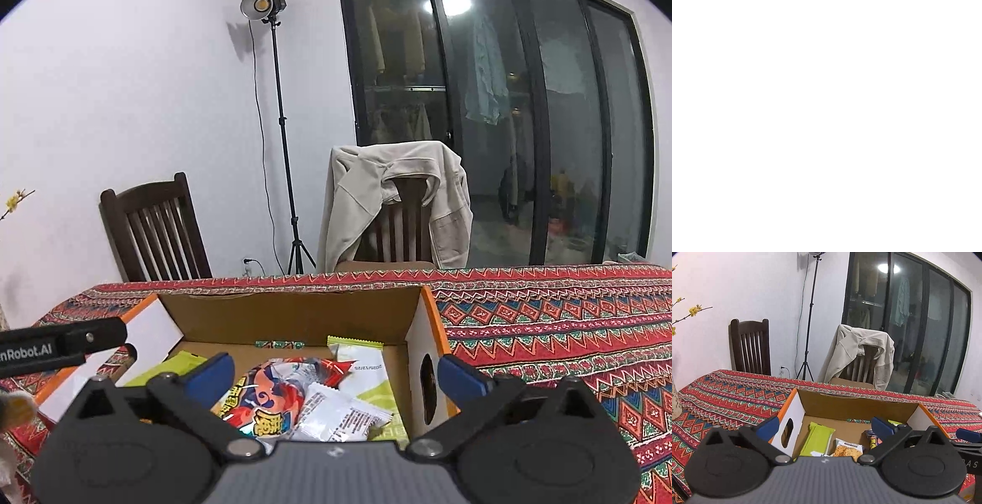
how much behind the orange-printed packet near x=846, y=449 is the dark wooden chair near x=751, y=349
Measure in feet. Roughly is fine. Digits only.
2
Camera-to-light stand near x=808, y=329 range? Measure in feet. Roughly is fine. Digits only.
5
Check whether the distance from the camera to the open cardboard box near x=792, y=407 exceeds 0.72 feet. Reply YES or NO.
YES
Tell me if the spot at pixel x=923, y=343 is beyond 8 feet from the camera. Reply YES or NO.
NO
